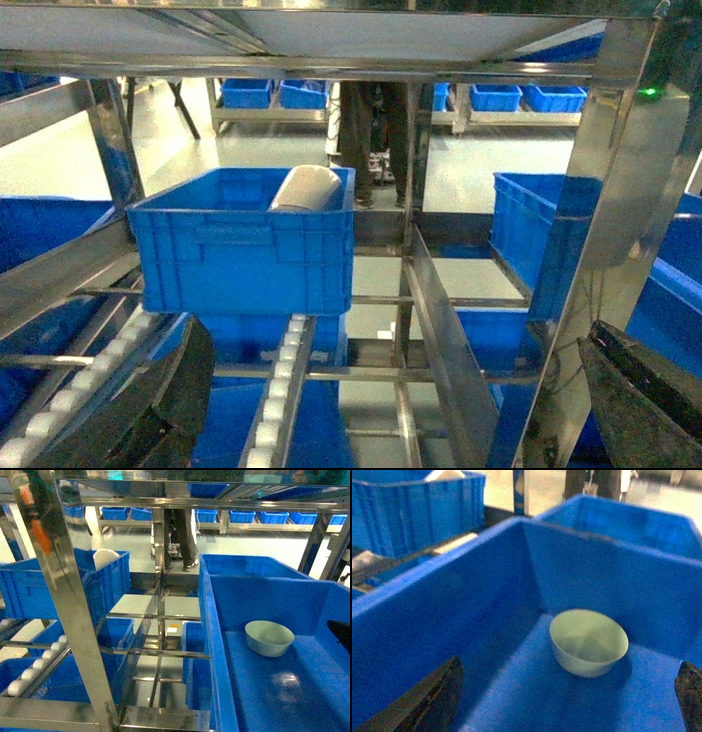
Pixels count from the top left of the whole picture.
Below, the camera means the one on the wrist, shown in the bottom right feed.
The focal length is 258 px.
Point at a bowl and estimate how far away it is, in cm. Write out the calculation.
Location: (588, 642)
Edges: (558, 614), (612, 667)
Apparent size = √((612 − 558)² + (667 − 614)²) = 76 px
True size ≈ 11.8 cm
Depth = focal length × true size ÷ apparent size = 258 × 11.8 ÷ 76 = 40.1 cm
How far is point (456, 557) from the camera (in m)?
0.284
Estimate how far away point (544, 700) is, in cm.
34.4
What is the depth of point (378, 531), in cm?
57.8
